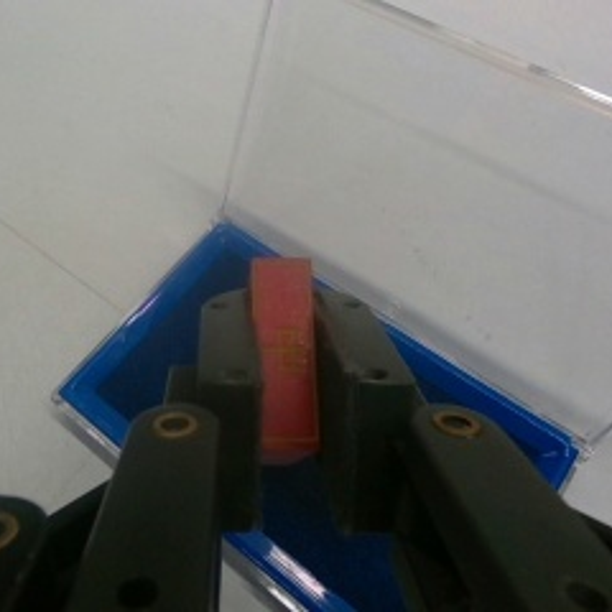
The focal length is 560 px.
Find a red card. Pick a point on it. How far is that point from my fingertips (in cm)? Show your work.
Where the fingertips would meet: at (274, 337), depth ≈ 11.2 cm
Red card: at (284, 350), depth ≈ 9.4 cm
Forward = object depth − fingertip depth = 9.4 − 11.2 = -1.8 cm
Right of the fingertips ≈ 0.0 cm
Down from the fingertips ≈ 0.1 cm
Distance = √(forward² + right² + down²) = √((-1.8)² + 0.0² + 0.1²) = 1.8 cm
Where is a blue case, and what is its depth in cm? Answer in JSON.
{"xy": [138, 365], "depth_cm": 17.6}
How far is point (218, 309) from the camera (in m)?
0.101
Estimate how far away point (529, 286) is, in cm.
19.9
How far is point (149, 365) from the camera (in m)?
0.176
